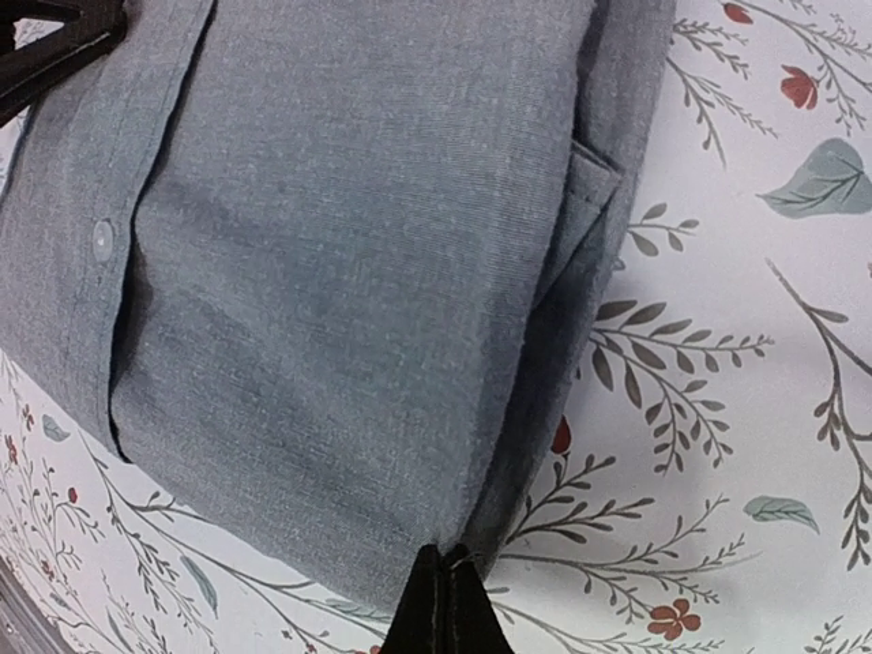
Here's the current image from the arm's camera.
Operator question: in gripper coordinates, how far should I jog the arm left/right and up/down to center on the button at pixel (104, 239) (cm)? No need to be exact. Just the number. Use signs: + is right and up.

-10, 6

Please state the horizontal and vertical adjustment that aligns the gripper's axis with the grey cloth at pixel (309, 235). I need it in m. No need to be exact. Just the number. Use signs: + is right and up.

-0.03, 0.06

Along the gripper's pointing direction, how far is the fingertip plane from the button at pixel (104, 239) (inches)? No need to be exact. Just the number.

2

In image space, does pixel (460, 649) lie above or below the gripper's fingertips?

below

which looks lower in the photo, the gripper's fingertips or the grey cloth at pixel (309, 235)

the gripper's fingertips

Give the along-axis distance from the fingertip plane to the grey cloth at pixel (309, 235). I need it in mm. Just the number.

31

